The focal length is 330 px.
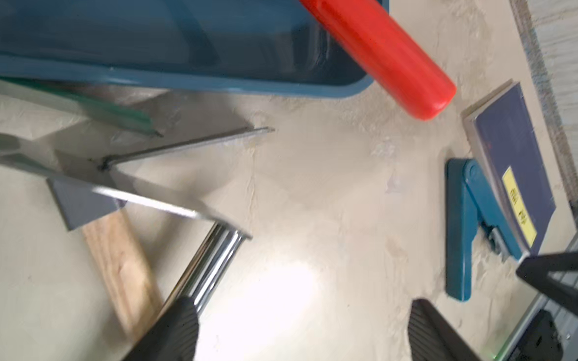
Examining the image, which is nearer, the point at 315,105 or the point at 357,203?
the point at 315,105

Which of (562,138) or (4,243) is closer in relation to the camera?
(4,243)

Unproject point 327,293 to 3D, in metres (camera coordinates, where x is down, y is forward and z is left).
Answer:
(0.090, 0.304, -0.035)

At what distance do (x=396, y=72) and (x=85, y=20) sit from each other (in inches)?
7.90

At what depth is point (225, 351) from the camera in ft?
0.877

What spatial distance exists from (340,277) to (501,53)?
0.358 metres

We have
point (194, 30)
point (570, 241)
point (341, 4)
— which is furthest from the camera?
point (570, 241)

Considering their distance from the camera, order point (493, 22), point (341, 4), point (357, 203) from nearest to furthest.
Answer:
point (341, 4) < point (357, 203) < point (493, 22)

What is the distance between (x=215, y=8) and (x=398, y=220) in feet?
0.829

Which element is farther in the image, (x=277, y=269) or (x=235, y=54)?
(x=277, y=269)

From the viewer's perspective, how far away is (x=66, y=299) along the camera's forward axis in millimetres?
222

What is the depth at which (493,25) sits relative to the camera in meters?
0.405

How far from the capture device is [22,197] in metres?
0.207

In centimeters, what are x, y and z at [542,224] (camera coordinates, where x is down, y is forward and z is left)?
(5.4, 44.1, -34.6)

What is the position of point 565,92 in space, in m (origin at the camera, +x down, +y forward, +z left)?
(-0.133, 0.492, -0.447)

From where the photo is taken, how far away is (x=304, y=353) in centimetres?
29.7

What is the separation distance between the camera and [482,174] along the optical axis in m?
0.363

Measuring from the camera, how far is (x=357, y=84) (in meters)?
0.221

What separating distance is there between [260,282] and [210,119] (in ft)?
0.415

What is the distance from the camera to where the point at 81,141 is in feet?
0.714

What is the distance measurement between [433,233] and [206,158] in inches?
9.98

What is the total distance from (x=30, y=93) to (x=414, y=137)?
32.1 cm

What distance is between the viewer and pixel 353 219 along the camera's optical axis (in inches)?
12.30
